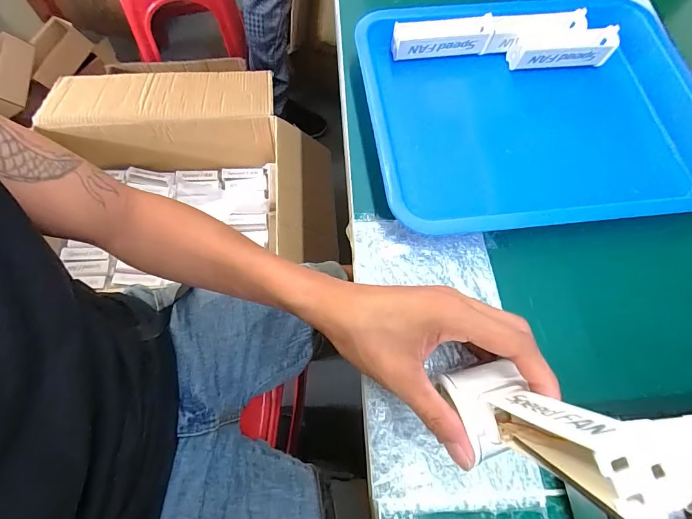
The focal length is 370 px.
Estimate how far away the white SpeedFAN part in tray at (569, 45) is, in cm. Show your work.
Edge pixels: (506, 53), (619, 44)
True size ~ 12.3 cm
Size in pixels = sqrt((619 - 506)**2 + (53 - 44)**2) = 113 px
Distance from the camera = focal length * true size / size in pixels = 370 * 12.3 / 113 = 40.3 cm
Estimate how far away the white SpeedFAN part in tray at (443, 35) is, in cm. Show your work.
Edge pixels: (391, 42), (493, 32)
True size ~ 11.1 cm
Size in pixels = sqrt((493 - 391)**2 + (42 - 32)**2) = 102 px
Distance from the camera = focal length * true size / size in pixels = 370 * 11.1 / 102 = 40.3 cm
